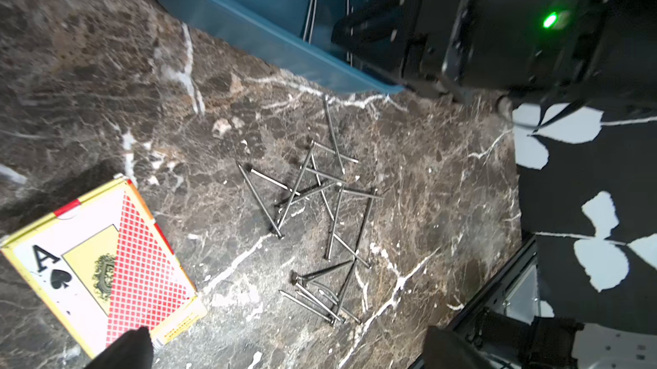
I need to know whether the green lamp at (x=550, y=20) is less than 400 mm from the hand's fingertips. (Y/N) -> Y
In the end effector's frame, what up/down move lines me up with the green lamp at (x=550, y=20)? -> up 92 mm
